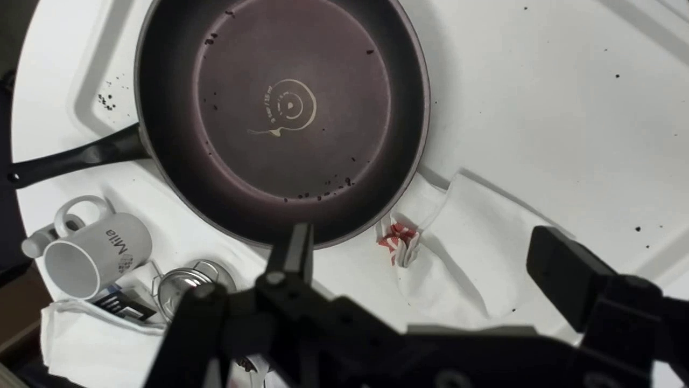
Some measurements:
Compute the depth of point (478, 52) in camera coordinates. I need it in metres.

0.386 metres from the camera.

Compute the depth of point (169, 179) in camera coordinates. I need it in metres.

0.438 metres from the camera.

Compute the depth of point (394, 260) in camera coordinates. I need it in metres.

0.456 metres from the camera.

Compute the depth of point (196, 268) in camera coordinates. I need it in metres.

0.535 metres from the camera.

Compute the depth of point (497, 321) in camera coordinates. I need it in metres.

0.467 metres from the camera.

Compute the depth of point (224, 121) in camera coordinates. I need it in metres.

0.468 metres from the camera.

